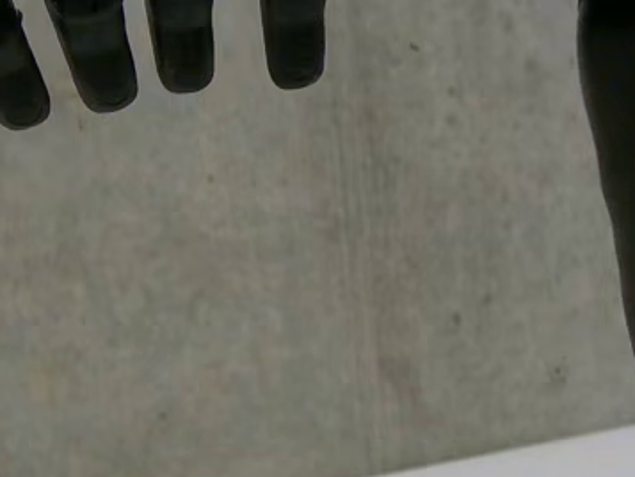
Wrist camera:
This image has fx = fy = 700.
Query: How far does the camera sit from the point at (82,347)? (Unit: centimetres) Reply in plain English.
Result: The camera depth at the point at (82,347) is 63.9 centimetres.
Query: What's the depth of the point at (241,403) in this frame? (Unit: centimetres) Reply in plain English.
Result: In camera coordinates, the point at (241,403) has a depth of 67.5 centimetres.
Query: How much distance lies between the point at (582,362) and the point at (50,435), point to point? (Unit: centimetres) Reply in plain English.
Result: Going straight from the point at (582,362) to the point at (50,435) covers 55.9 centimetres.
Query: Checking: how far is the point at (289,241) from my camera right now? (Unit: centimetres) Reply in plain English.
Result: Measured from the camera, the point at (289,241) is 68.2 centimetres away.
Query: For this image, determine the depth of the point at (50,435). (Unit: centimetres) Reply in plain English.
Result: In this image, the depth of the point at (50,435) is roughly 63.3 centimetres.
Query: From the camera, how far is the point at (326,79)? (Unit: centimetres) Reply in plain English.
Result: Seen from the camera, the point at (326,79) lies at a depth of 68.6 centimetres.
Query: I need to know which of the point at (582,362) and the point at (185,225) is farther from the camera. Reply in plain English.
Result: Out of the point at (582,362) and the point at (185,225), the one further from the camera is the point at (582,362).
